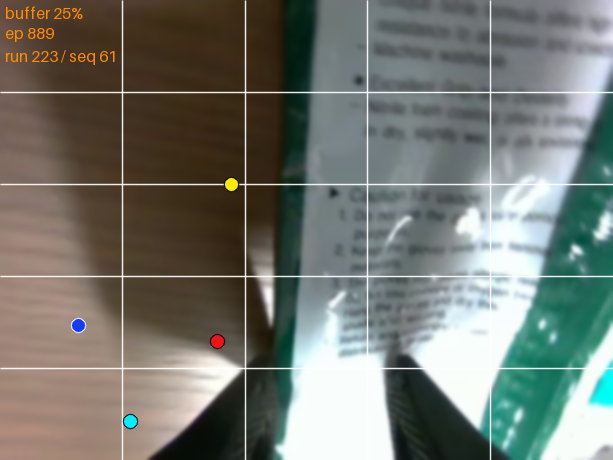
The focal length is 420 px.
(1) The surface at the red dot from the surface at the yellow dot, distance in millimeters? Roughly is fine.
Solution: 37
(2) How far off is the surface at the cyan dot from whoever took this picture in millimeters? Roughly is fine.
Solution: 102
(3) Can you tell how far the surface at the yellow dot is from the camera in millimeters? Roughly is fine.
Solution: 79
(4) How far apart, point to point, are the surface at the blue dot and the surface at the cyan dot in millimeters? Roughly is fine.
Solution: 30
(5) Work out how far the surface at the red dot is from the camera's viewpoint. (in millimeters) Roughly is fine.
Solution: 94
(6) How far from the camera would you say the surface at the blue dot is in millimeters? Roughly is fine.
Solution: 88
